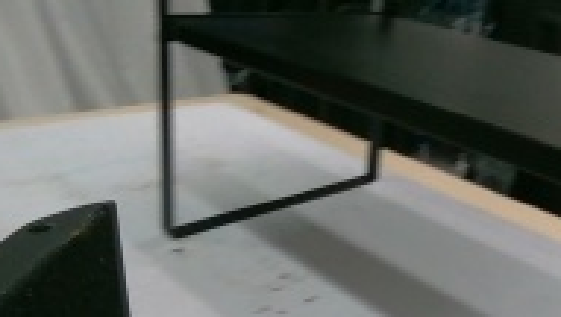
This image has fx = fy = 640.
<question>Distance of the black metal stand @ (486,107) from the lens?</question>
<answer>~27.1 centimetres</answer>
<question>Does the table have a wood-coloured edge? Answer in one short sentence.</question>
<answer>Yes, the table has a light wood-coloured edge.</answer>
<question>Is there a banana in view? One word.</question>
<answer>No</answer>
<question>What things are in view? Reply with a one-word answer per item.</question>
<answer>Shelf, table, curtain, gripper</answer>
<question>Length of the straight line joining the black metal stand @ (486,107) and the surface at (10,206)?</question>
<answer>~36.3 centimetres</answer>
